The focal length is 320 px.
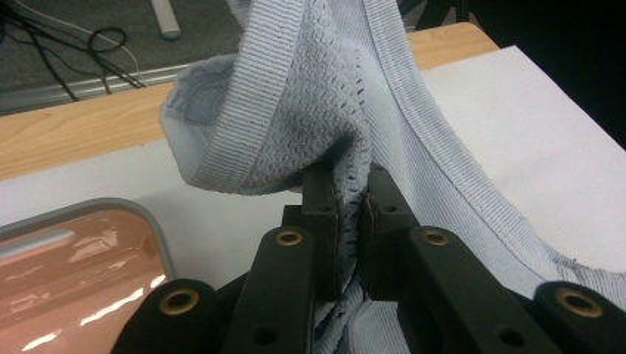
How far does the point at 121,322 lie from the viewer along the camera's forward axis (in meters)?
0.25

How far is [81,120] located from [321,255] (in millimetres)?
389

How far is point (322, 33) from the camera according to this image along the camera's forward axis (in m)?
0.09

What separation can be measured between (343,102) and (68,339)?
28.3 cm

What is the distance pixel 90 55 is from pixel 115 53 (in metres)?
0.08

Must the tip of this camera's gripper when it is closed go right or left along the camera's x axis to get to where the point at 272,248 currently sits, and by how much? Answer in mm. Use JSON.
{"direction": "left", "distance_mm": 18}

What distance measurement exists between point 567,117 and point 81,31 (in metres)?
1.53

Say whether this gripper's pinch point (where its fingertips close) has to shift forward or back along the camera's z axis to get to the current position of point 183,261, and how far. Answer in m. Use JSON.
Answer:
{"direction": "forward", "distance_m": 0.171}

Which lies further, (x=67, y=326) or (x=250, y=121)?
(x=67, y=326)

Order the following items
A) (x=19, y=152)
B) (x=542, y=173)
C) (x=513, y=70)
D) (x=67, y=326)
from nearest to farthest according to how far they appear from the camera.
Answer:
(x=67, y=326) < (x=19, y=152) < (x=542, y=173) < (x=513, y=70)

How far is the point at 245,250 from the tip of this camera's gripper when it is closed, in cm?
20.8

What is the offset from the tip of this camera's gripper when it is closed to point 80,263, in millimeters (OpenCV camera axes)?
(-194, 61, 138)

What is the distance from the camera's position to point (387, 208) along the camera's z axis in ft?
0.27

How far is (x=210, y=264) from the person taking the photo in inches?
11.29

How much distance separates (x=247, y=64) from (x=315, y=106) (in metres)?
0.02

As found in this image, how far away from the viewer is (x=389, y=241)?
0.258 ft

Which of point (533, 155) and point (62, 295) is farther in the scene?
point (533, 155)

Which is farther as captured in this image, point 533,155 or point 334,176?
point 533,155

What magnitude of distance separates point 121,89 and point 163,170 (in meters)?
0.99

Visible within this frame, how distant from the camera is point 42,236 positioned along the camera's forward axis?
21.0cm

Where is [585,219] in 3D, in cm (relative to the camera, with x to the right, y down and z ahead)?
(33.1, 5.1, 38.6)

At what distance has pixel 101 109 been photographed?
0.37 meters

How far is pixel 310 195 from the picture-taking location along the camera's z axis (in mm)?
88

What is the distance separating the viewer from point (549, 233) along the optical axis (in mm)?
367

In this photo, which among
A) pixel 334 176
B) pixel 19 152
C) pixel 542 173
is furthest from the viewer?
pixel 542 173

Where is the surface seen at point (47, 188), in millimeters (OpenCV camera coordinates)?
(-246, 10, 294)

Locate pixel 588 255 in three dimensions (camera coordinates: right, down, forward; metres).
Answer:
(0.313, 0.089, 0.362)
